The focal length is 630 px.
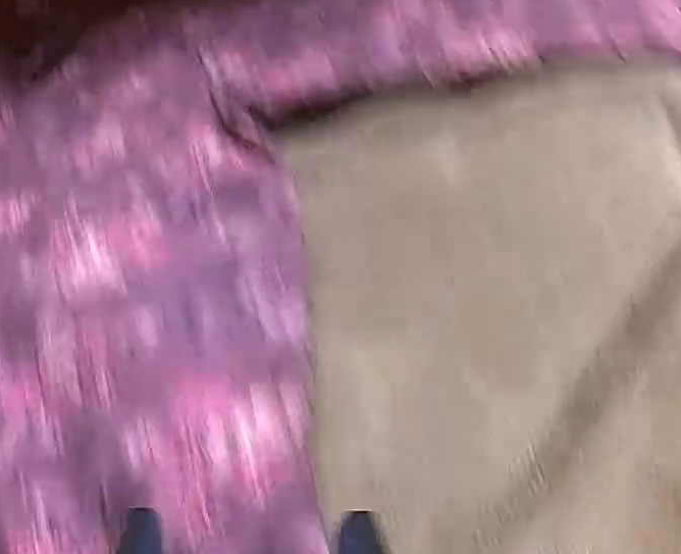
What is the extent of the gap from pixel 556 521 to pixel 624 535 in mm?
23

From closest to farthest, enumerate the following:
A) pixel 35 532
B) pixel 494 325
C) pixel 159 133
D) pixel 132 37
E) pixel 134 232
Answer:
pixel 35 532 → pixel 494 325 → pixel 134 232 → pixel 159 133 → pixel 132 37

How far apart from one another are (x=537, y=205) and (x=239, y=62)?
19.3 cm

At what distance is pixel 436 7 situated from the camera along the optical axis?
13.51 inches

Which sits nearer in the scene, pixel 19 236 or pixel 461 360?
pixel 461 360

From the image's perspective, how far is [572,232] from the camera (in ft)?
0.755

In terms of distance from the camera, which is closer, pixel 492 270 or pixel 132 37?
pixel 492 270

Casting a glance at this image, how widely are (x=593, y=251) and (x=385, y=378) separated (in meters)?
0.092

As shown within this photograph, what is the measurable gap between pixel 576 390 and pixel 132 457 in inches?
5.83

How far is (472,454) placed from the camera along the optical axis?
0.622 feet

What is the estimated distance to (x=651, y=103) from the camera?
10.22 inches

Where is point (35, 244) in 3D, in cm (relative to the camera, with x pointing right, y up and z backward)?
(-14.4, 1.9, -27.4)

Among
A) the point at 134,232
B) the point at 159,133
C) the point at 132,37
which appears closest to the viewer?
the point at 134,232

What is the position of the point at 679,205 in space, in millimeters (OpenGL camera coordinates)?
(136, 32, -224)

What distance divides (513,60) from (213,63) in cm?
16.9

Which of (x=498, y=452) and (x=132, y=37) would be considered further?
(x=132, y=37)

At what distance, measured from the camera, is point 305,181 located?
285mm

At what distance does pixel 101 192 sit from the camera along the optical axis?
29.2 cm

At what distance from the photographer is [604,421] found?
187 millimetres

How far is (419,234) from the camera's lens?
249 millimetres

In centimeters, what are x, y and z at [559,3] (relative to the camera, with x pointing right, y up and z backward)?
(12.8, 15.7, -31.9)

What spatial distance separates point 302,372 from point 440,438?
53mm

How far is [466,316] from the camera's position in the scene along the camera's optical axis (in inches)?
8.68
